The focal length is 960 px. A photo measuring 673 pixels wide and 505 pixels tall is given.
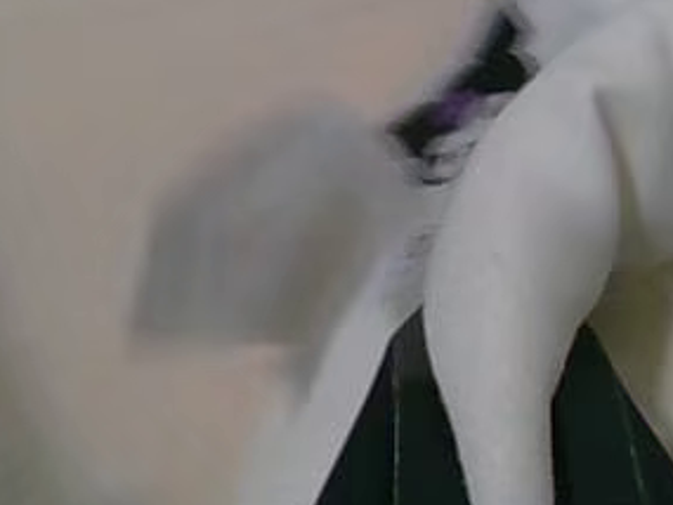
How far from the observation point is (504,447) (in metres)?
0.075

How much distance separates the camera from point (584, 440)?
7.6 centimetres

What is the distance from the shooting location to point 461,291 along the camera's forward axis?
0.270 ft

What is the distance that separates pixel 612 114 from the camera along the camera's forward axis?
0.088 m

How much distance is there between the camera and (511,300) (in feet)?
0.267

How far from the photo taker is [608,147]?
0.087 m

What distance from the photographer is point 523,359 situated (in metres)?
0.079

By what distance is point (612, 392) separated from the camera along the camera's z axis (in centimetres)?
8.0

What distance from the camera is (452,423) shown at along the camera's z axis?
0.253 feet
